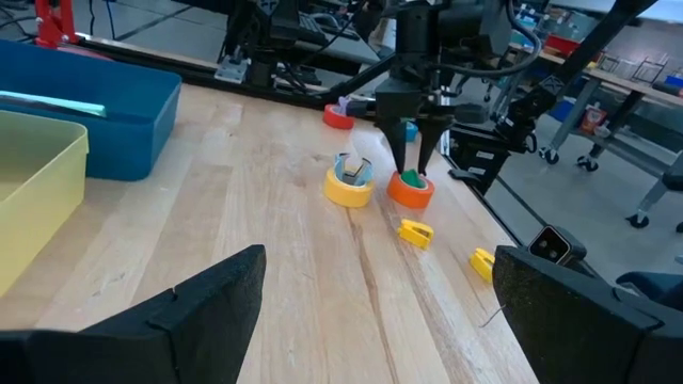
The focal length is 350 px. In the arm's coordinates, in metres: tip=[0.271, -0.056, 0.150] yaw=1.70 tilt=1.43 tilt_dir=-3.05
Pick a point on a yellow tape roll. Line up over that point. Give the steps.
Yellow tape roll: at (352, 196)
Going straight down, the gripper lands: below the picture
Error right in the picture ≈ 0.034 m
Error up in the picture ≈ 0.283 m
Picture right, in the arm's axes = (cos(yaw), sin(yaw)) = (cos(1.70), sin(1.70)) = (-0.129, 0.992)
Picture up, in the arm's axes = (-sin(yaw), cos(yaw)) = (-0.992, -0.129)
Move = error right × picture right + error up × picture up = 0.034 × (-0.129, 0.992) + 0.283 × (-0.992, -0.129) = (-0.285, -0.003) m
Target = tip + move = (0.271, -0.056) + (-0.285, -0.003) = (-0.014, -0.059) m
Distance to move = √((-0.285)² + (-0.003)²) = 0.285 m
Already lined up (within 0.02 m)? 0.285 ≥ 0.02, so no
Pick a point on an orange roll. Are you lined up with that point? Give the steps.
Orange roll: at (411, 196)
Going straight down, the gripper lands: below the picture
Error right in the picture ≈ 0.117 m
Error up in the picture ≈ 0.324 m
Picture right, in the arm's axes = (cos(yaw), sin(yaw)) = (cos(1.70), sin(1.70)) = (-0.129, 0.992)
Picture up, in the arm's axes = (-sin(yaw), cos(yaw)) = (-0.992, -0.129)
Move = error right × picture right + error up × picture up = 0.117 × (-0.129, 0.992) + 0.324 × (-0.992, -0.129) = (-0.337, 0.074) m
Target = tip + move = (0.271, -0.056) + (-0.337, 0.074) = (-0.066, 0.018) m
Distance to move = √((-0.337)² + 0.074²) = 0.345 m
Lined up (within 0.02 m)? 0.345 ≥ 0.02, so no
